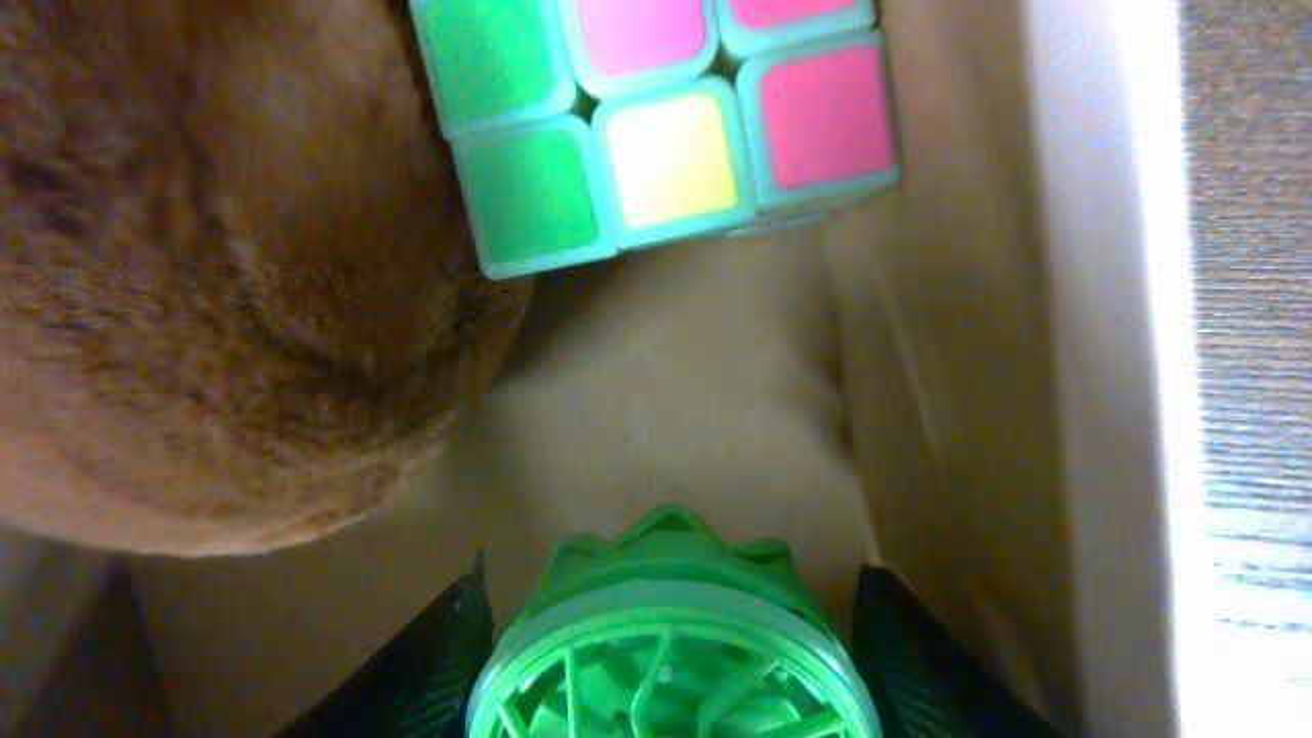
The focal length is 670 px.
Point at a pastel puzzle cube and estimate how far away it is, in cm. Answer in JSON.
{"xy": [667, 121], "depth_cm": 8.6}
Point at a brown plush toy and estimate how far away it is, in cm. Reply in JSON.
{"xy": [257, 324], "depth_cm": 7.3}
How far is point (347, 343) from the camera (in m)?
0.08
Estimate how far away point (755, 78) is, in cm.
8.4
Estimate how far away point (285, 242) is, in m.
0.07
